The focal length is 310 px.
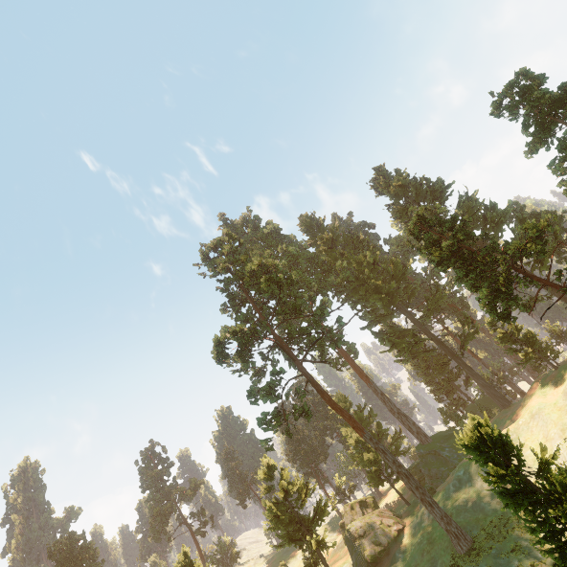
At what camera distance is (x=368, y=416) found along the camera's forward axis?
182ft

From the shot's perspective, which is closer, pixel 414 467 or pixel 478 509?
pixel 478 509

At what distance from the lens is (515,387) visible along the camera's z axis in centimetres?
5555

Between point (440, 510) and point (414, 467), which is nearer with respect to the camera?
point (440, 510)

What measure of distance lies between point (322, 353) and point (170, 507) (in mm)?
50781

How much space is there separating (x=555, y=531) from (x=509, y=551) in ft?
64.3

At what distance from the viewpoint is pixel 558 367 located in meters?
36.7

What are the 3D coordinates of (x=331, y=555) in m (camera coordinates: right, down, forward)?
(8.16, 46.01, 50.49)

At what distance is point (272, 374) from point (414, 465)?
101 feet

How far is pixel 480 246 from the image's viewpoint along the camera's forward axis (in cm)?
4688

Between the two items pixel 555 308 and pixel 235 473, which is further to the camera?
pixel 555 308

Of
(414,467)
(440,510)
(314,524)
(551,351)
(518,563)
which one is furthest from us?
(414,467)

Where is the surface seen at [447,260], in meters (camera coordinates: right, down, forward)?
(14.90, -1.97, 28.33)

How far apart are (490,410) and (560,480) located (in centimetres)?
4517

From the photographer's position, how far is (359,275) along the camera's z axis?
2147 inches

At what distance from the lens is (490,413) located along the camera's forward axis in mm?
48458

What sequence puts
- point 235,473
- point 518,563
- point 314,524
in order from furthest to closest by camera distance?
point 235,473 → point 314,524 → point 518,563

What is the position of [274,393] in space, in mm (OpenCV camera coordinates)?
(-1072, 13022, 35758)

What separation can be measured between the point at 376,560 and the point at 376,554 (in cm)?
57

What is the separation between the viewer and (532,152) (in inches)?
1134

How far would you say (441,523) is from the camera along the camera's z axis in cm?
2818

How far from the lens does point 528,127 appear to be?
28147 millimetres

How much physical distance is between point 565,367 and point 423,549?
82.7 ft
